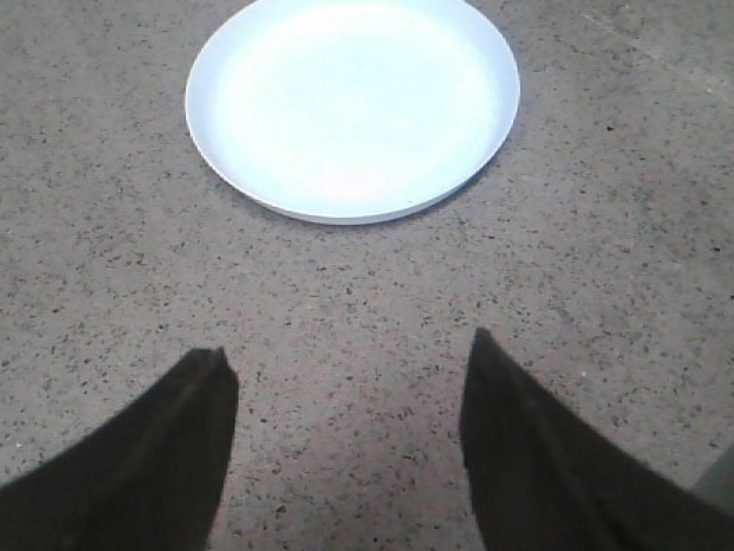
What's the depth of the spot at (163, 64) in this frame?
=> 41.2 cm.
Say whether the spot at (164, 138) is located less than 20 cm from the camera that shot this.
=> No.
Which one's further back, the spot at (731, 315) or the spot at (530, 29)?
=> The spot at (530, 29).
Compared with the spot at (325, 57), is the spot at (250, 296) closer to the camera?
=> Yes.
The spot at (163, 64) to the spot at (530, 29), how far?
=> 22.5 cm.
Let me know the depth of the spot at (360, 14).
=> 41.6 cm.
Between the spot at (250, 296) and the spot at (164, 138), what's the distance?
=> 11.9 cm.
